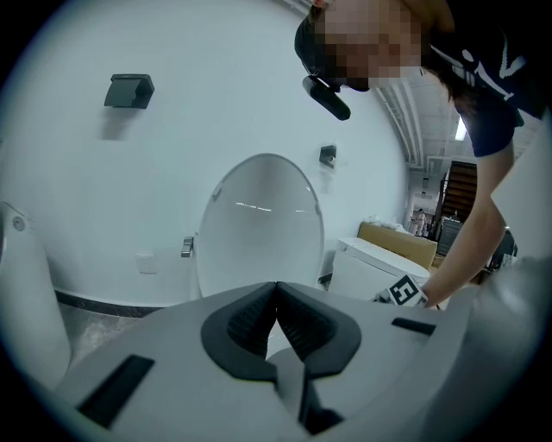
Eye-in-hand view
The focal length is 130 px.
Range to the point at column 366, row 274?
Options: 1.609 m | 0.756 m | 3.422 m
0.756 m
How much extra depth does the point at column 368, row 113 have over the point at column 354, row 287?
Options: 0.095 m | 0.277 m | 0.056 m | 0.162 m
0.277 m
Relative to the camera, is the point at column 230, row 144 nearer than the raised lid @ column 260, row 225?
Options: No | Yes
No
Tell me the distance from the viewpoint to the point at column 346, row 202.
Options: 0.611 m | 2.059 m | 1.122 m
1.122 m
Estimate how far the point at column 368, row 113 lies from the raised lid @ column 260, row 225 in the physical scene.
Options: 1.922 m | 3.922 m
1.922 m
